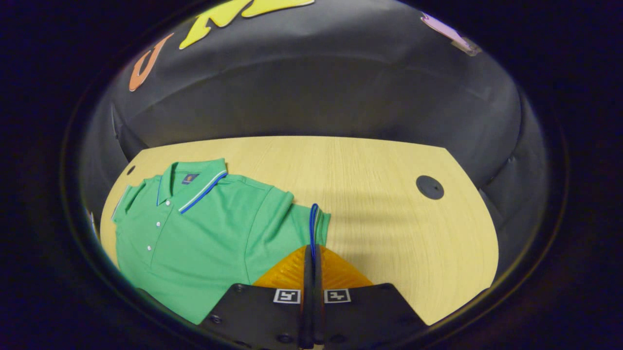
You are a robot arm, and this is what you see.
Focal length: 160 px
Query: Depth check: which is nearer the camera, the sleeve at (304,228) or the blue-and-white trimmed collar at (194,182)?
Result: the sleeve
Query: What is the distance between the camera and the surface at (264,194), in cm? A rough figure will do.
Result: roughly 19 cm
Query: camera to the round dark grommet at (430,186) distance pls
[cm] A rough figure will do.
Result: roughly 19 cm
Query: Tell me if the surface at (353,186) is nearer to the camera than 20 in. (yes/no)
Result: yes
